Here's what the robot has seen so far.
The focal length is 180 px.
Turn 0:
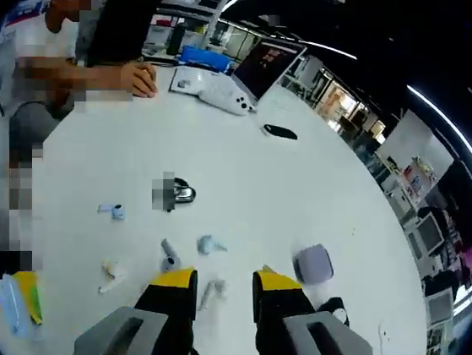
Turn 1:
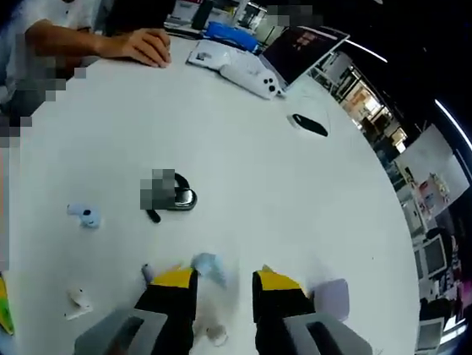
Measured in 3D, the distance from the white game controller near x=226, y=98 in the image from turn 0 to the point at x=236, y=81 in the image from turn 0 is 29.7 cm.
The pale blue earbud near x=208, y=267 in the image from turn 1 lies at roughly 12.2 cm from the camera.
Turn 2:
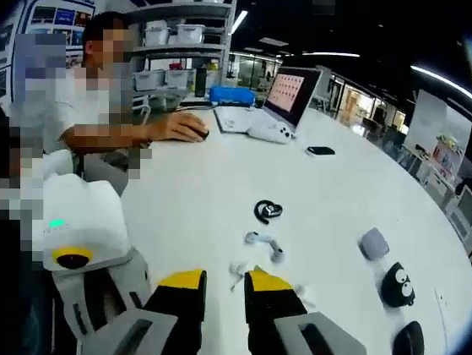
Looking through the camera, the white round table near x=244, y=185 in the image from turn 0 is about 26.1 cm away.
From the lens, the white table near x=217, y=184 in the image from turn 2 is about 30.9 cm away.
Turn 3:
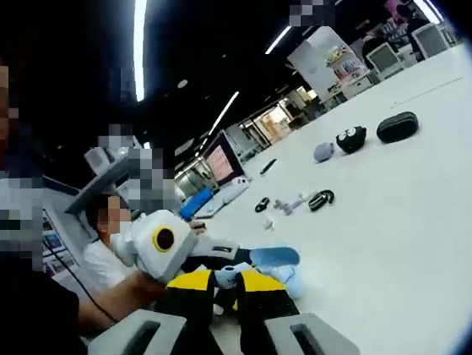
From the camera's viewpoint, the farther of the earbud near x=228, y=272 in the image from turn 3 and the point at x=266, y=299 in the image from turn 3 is the earbud near x=228, y=272 in the image from turn 3.
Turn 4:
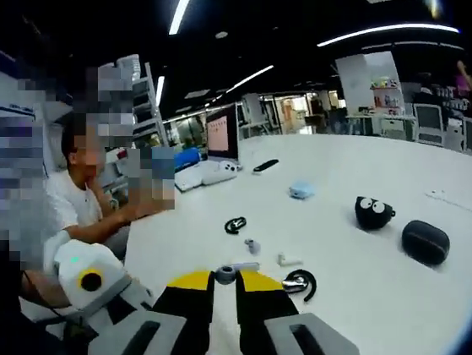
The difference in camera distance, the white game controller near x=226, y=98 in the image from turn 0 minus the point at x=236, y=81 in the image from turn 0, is -22.9 cm.
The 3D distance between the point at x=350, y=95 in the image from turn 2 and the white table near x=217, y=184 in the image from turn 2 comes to 633.1 cm.
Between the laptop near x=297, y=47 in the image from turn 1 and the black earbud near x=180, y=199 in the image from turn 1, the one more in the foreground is the black earbud.
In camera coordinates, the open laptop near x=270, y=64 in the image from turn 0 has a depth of 47.6 cm.
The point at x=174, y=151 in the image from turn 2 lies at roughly 39.3 cm from the camera.
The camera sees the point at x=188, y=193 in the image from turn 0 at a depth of 19.6 cm.
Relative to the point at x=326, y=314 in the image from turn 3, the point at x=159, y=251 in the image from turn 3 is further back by 5.8 cm.
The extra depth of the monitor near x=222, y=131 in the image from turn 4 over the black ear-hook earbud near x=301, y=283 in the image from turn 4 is 61.3 cm.
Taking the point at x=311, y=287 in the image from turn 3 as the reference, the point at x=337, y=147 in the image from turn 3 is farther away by 25.4 cm.
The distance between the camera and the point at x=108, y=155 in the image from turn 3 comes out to 198.5 cm.
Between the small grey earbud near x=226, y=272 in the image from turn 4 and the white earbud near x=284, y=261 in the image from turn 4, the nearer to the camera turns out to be the small grey earbud.
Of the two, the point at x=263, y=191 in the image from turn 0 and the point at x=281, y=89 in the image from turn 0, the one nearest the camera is the point at x=263, y=191 in the image from turn 0.
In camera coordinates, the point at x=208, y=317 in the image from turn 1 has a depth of 10.0 cm.
